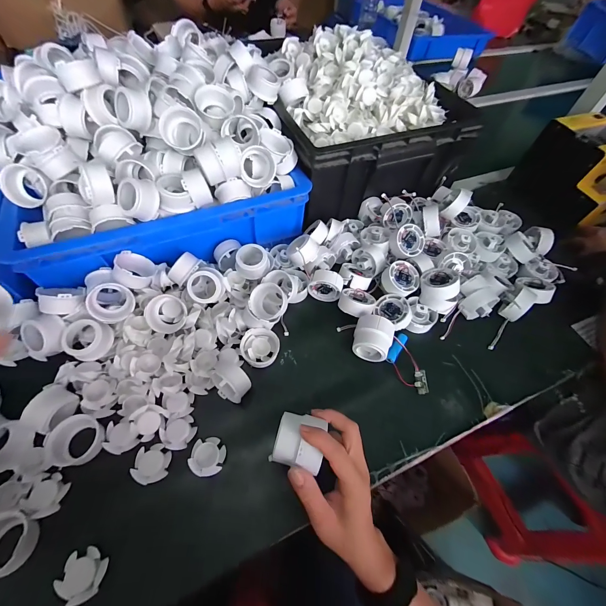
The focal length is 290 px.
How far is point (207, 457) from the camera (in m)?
0.34
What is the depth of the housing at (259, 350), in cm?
42.3
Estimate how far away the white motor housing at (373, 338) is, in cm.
42.5
